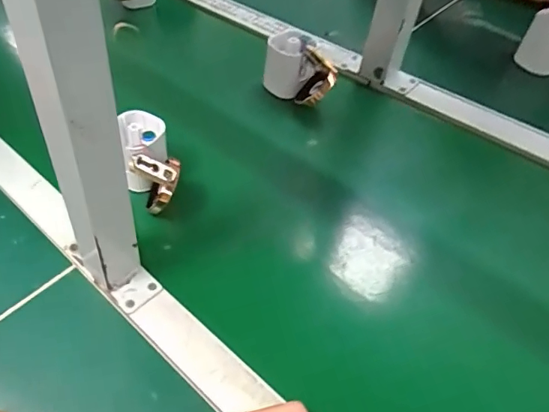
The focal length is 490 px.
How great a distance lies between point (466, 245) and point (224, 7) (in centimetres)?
51.9

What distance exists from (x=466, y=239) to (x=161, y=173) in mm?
315

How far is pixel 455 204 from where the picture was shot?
0.553 m

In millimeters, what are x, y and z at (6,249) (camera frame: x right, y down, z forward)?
(-259, 42, 427)

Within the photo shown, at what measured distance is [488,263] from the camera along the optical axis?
1.732 ft

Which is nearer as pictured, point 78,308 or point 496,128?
point 78,308

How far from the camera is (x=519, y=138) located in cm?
60.8

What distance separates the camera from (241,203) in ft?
1.661

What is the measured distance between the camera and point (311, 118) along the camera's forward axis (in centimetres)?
64.4

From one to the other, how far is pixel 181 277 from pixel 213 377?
0.410ft

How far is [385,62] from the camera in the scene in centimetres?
64.9

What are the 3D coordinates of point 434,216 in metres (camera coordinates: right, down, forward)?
(0.157, 0.011, 0.543)

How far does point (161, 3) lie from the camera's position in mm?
802

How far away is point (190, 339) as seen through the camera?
0.393 m

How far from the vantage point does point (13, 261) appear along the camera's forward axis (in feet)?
1.382

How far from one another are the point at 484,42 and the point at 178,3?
463mm

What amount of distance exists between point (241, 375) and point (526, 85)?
1.958ft

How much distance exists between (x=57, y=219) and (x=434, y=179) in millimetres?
410

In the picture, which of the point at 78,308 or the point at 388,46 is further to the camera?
the point at 388,46

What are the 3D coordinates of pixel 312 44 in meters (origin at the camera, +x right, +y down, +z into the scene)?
(0.039, -0.194, 0.606)
